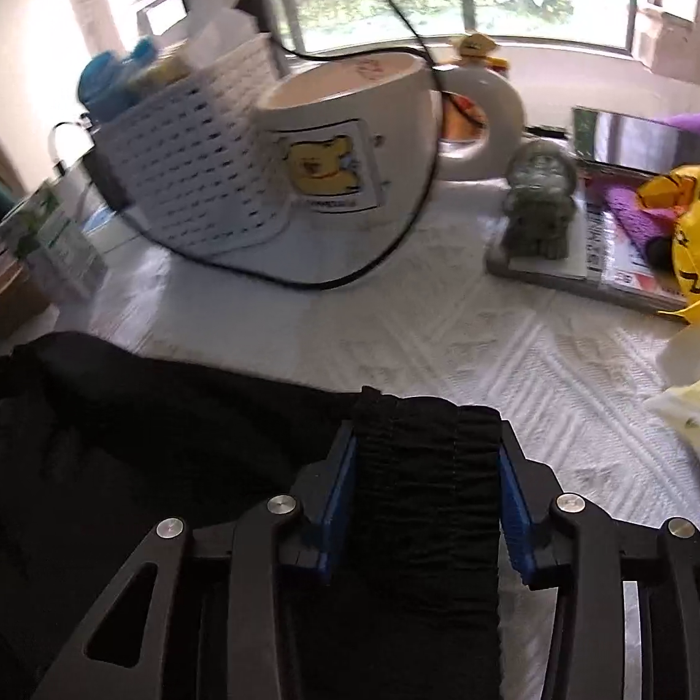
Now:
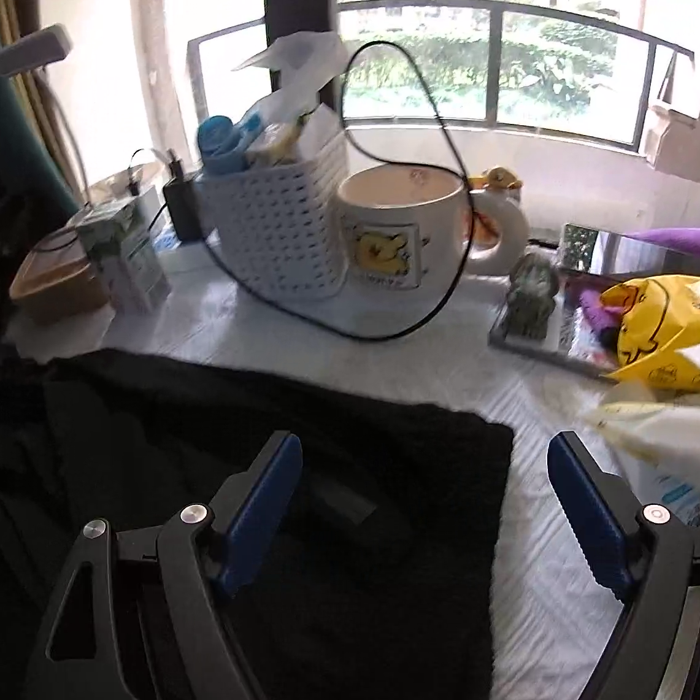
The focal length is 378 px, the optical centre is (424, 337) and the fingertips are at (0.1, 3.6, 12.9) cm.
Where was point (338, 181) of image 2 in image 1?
[260, 92]
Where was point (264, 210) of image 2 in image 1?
[167, 146]
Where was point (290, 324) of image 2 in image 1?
[226, 282]
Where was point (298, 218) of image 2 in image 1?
[207, 145]
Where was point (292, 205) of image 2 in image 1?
[196, 131]
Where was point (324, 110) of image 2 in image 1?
[233, 13]
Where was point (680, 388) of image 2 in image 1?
out of view
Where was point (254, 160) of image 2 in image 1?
[140, 90]
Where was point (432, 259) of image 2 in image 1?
[394, 165]
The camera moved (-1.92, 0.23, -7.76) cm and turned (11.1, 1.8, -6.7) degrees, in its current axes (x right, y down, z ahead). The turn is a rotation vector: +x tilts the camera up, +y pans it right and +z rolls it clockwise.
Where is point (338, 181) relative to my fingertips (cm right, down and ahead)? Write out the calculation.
Same point in image 1: (260, 92)
Lens distortion: too large to triangulate
Depth ≈ 27.6 cm
Right of the camera ≈ -6.8 cm
Down from the camera ≈ -12.3 cm
Offset = (right, down, depth) − fingertips = (-6.8, -12.3, 27.6) − (0.1, 3.6, 12.9) = (-6.9, -15.9, 14.7) cm
Would the fingertips close on that exact spot? no
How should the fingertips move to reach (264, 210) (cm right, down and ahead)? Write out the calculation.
Same point in image 1: (167, 146)
Lens distortion: too large to triangulate
Depth ≈ 23.9 cm
Right of the camera ≈ -11.3 cm
Down from the camera ≈ -9.0 cm
Offset = (right, down, depth) − fingertips = (-11.3, -9.0, 23.9) − (0.1, 3.6, 12.9) = (-11.4, -12.6, 11.0) cm
Would the fingertips close on that exact spot? no
